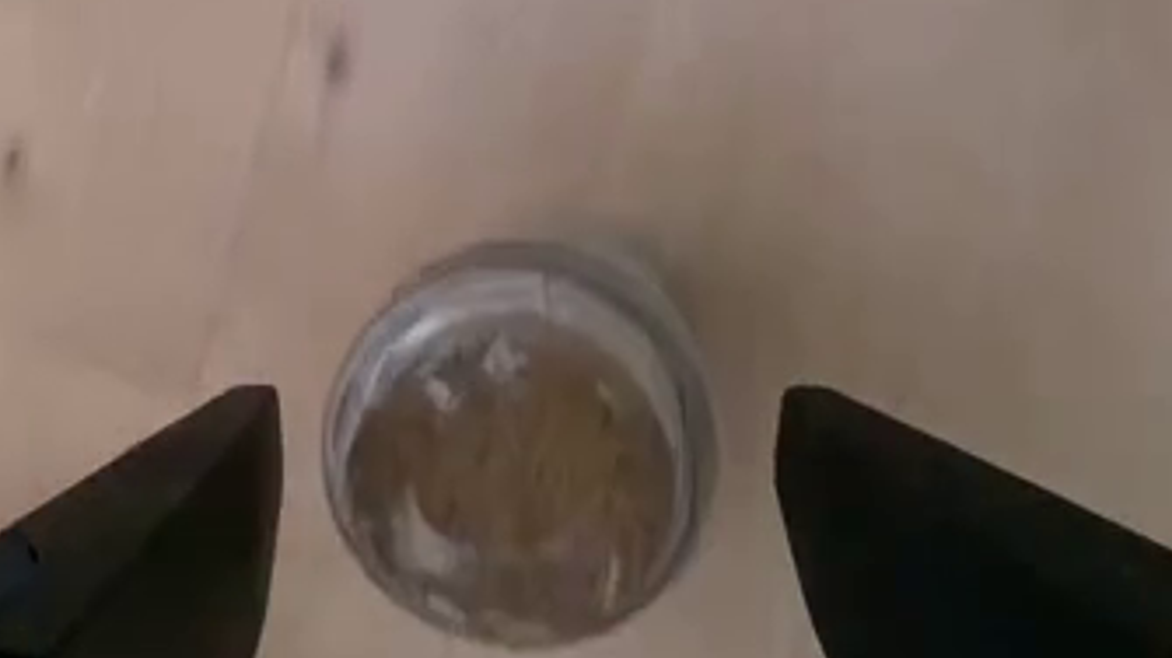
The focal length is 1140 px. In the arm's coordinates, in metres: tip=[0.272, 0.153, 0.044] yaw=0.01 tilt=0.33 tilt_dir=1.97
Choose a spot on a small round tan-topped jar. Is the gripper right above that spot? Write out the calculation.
Small round tan-topped jar: pixel (519, 442)
Spot straight below the gripper: (535, 444)
Offset right in the picture ≈ -0.001 m
Offset up in the picture ≈ 0.000 m
Picture right, in the arm's axes = (cos(yaw), sin(yaw)) = (cos(0.01), sin(0.01)) = (1.000, 0.010)
Picture up, in the arm's axes = (-sin(yaw), cos(yaw)) = (-0.010, 1.000)
Move = offset right × picture right + offset up × picture up = -0.001 × (1.000, 0.010) + 0.000 × (-0.010, 1.000) = (-0.001, 0.000) m
Goal = tip + move = (0.272, 0.153) + (-0.001, 0.000) = (0.271, 0.153) m
Distance to move = √((-0.001)² + 0.000²) = 0.001 m
Lined up (within 0.02 m)? 0.001 < 0.02, so yes
